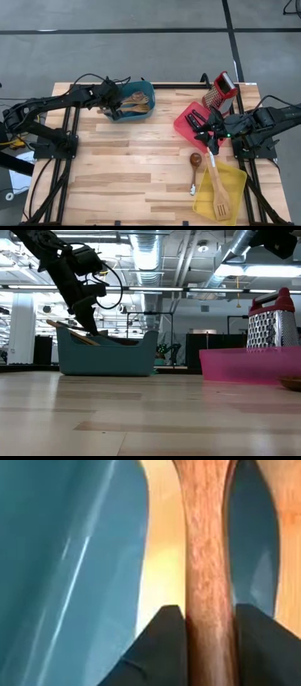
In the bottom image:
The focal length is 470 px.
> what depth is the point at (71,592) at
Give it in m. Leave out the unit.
0.233
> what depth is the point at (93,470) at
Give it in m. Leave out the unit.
0.241
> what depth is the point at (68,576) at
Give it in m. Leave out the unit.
0.234
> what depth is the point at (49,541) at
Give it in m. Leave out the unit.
0.232
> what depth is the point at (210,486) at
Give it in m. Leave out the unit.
0.116
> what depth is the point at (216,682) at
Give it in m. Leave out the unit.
0.092
